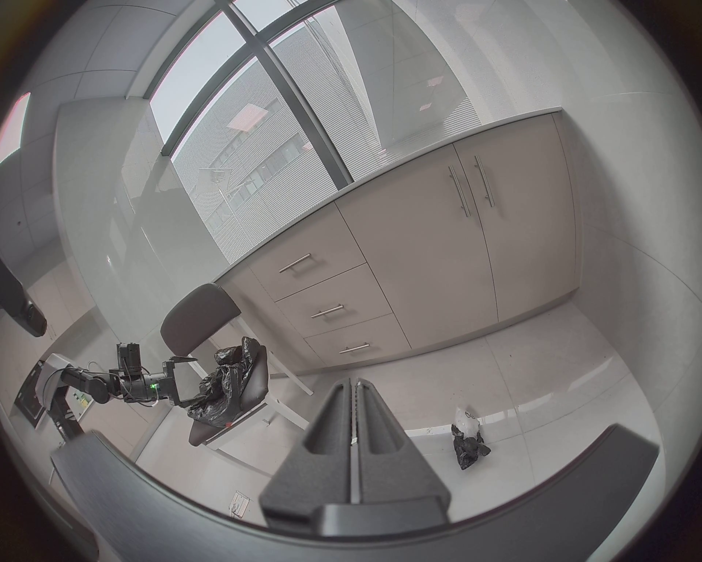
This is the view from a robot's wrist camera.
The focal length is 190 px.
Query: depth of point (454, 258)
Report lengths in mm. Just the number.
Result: 555
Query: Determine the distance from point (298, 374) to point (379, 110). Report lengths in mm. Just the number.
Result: 1585
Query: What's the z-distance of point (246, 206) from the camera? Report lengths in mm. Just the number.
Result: 1137
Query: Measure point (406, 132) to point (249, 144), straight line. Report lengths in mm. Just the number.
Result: 917
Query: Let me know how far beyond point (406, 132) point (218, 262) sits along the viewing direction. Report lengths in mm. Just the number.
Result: 568
